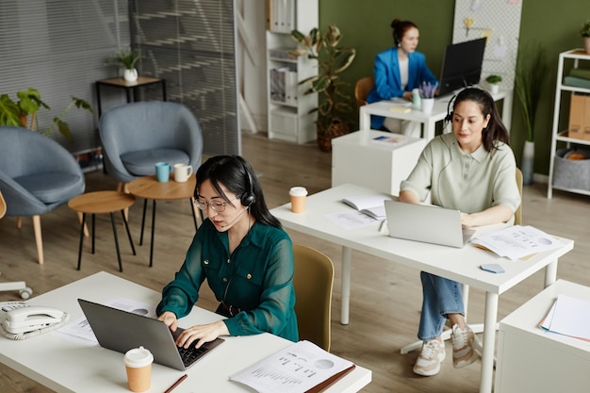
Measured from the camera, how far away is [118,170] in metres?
5.38

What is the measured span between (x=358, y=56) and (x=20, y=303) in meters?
5.17

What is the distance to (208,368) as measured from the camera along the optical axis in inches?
87.0

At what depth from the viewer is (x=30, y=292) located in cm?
436

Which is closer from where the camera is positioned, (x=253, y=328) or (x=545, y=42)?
(x=253, y=328)

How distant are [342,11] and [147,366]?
18.5ft

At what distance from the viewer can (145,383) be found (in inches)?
81.9

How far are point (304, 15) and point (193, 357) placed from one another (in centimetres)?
541

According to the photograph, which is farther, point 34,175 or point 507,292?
point 34,175

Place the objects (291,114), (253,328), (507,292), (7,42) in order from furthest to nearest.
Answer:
(291,114) > (7,42) > (507,292) > (253,328)

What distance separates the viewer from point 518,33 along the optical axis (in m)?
6.15

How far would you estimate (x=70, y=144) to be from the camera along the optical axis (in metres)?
6.70

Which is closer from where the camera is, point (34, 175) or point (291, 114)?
point (34, 175)

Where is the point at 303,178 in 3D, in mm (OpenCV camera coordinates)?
(74, -148, 6492)

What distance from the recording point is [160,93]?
22.9ft

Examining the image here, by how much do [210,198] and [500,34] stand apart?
4.38 meters

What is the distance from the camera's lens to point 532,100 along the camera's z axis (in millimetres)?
6188

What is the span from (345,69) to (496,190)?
4198 mm

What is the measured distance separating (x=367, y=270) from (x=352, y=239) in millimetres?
1473

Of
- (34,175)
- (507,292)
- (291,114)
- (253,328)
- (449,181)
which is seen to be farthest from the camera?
(291,114)

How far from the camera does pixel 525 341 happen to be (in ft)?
8.82

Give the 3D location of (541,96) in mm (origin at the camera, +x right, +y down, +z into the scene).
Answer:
(1937, -785, 6188)

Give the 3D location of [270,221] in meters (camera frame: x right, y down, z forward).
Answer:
(-0.08, 0.08, 2.64)
